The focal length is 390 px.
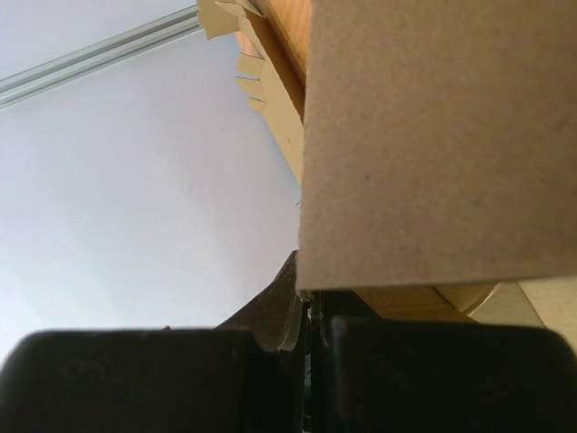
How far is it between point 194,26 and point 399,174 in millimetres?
764

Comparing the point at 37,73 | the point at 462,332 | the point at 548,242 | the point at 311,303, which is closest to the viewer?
the point at 462,332

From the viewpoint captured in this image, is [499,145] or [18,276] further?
[18,276]

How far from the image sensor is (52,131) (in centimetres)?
71.0

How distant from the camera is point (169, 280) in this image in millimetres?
724

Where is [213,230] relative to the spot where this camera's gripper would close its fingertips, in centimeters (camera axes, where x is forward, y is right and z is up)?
(58.2, -14.1, -0.9)

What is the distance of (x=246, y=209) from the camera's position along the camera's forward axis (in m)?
0.737

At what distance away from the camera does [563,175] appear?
2.55 inches

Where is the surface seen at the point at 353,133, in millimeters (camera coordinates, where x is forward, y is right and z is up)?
(77, 13, 17)

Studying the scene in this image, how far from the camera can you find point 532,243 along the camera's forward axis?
0.213ft

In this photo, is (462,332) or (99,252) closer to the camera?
(462,332)

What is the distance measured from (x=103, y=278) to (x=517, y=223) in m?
0.756

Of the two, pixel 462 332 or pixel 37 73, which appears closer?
pixel 462 332

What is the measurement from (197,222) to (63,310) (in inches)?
11.09

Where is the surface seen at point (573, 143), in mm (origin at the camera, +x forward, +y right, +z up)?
(65, 50, 13)

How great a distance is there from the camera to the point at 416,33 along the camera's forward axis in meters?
0.076

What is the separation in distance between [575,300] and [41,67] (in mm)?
818

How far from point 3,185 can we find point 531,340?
2.792ft

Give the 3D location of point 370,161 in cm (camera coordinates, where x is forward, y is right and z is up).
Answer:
(7.6, 1.6, 1.1)

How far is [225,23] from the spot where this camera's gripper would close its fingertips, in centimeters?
48.3

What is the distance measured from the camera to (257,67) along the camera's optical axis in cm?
56.6

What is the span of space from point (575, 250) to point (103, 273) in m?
0.761

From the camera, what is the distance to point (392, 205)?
0.073m

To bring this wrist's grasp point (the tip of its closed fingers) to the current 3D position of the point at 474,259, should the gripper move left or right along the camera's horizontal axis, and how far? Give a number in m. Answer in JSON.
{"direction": "right", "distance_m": 0.031}

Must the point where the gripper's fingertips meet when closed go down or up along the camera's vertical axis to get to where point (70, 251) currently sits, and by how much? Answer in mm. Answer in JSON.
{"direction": "down", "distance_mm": 45}

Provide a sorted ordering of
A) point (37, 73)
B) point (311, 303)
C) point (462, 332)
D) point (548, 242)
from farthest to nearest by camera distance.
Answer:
point (37, 73) > point (311, 303) > point (548, 242) > point (462, 332)

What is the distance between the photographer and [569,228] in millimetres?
64
